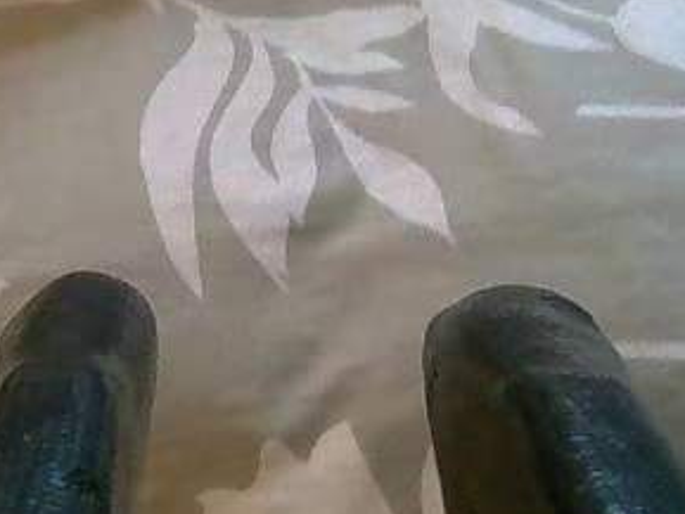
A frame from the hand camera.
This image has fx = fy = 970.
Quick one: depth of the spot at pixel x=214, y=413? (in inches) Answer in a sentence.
The spot at pixel x=214, y=413 is at a depth of 9.4 inches.

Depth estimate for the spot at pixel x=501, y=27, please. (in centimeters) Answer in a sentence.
Looking through the camera, the spot at pixel x=501, y=27 is about 27.1 centimeters away.

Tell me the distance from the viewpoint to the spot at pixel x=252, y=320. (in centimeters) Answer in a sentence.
Seen from the camera, the spot at pixel x=252, y=320 lies at a depth of 24.1 centimeters.

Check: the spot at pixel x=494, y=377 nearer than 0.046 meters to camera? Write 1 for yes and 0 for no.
0

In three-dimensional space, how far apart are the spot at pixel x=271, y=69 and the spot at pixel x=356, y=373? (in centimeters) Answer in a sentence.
The distance of the spot at pixel x=271, y=69 from the spot at pixel x=356, y=373 is about 9.0 centimeters.

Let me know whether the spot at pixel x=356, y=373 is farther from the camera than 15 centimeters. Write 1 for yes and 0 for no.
1

